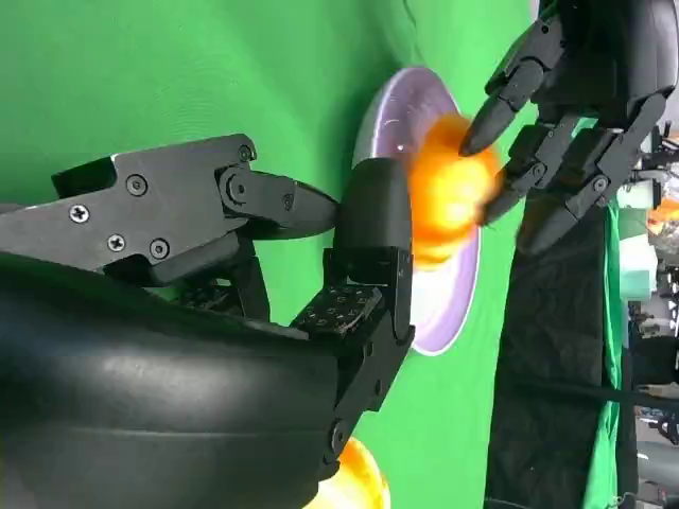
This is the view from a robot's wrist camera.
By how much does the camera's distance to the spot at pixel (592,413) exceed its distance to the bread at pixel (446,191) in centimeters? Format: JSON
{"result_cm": 71.7}

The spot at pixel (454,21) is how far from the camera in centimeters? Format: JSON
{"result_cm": 39.3}

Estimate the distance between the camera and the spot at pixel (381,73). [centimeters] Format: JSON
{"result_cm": 29.2}

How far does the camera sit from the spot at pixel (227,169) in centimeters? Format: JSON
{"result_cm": 9.3}

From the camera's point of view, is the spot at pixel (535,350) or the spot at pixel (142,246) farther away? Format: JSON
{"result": "spot at pixel (535,350)"}

